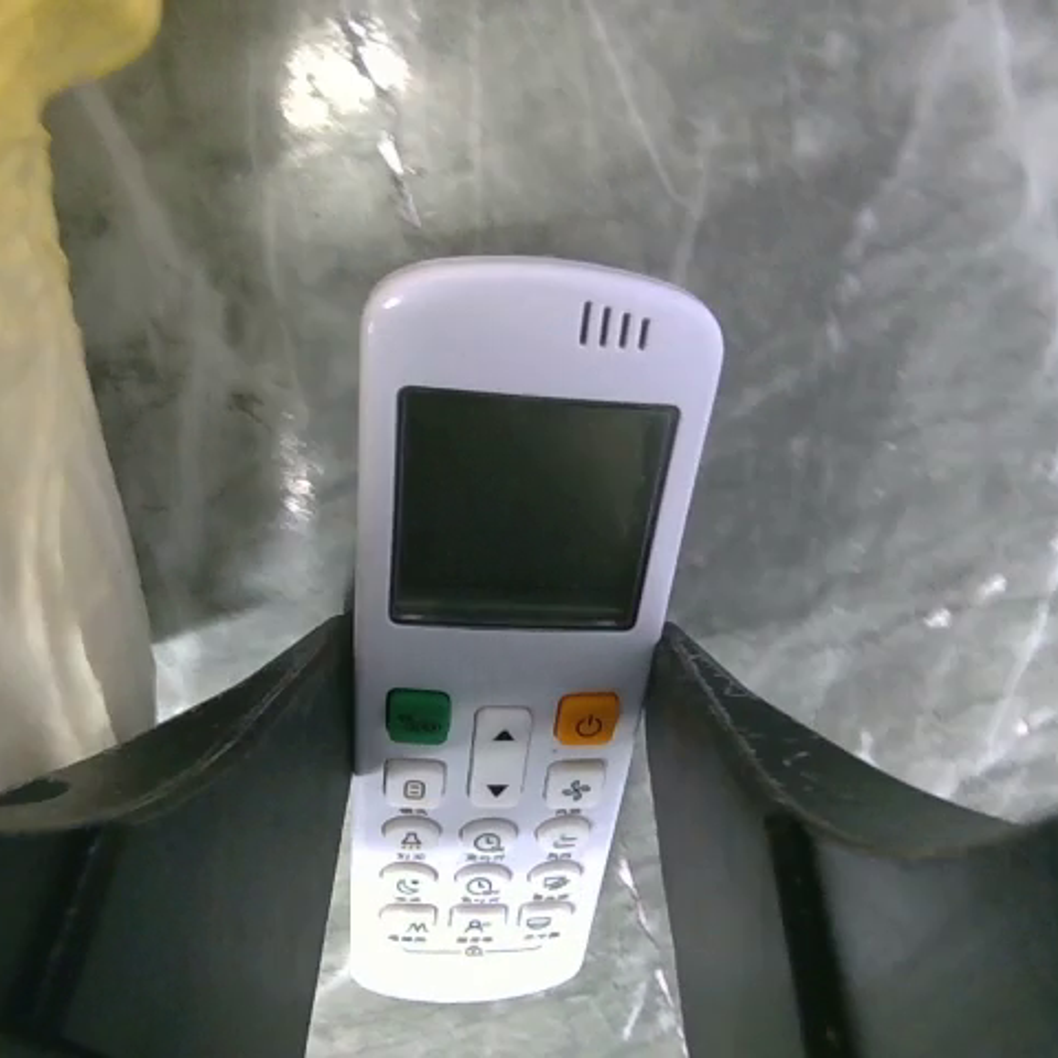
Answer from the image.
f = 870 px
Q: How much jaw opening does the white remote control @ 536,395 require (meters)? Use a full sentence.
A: The span of the white remote control @ 536,395 from edge to edge is 0.045 meters.
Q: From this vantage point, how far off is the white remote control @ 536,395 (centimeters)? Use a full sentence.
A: The estimated depth of the white remote control @ 536,395 from the camera is 11.1 centimeters.
